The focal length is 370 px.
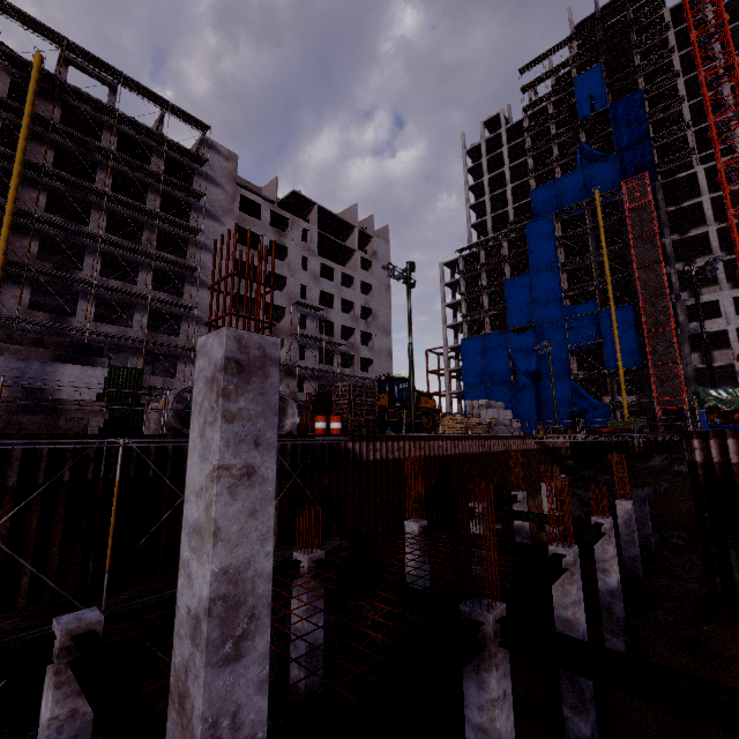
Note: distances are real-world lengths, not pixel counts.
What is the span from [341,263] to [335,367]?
61.6 ft

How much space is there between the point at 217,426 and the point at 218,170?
153ft

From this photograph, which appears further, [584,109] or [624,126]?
[584,109]

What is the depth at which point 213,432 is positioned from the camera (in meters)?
3.30

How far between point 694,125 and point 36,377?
254 ft

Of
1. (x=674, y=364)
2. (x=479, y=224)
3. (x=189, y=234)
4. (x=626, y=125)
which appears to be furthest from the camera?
(x=479, y=224)

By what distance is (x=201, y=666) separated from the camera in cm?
291

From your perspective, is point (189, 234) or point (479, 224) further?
point (479, 224)

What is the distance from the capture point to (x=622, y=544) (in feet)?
56.5

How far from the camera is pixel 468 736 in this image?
6301mm

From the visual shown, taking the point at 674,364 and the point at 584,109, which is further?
the point at 584,109

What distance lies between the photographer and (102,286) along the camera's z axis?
3050 cm

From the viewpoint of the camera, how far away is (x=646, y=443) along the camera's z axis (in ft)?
126

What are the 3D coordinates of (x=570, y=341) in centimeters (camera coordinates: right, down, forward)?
(2747, -386, 5038)

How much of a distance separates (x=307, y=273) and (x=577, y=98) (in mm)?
50959

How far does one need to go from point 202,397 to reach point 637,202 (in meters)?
58.8

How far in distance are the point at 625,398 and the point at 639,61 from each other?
50346 millimetres

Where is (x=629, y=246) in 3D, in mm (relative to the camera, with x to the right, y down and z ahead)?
(34089, -16100, 48375)

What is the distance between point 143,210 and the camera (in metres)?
33.6

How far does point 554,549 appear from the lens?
33.5 ft

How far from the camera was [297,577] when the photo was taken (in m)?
9.48

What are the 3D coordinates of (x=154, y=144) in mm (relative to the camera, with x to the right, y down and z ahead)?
(-21018, -21919, 36062)

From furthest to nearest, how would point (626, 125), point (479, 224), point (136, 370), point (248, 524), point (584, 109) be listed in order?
1. point (479, 224)
2. point (584, 109)
3. point (626, 125)
4. point (136, 370)
5. point (248, 524)
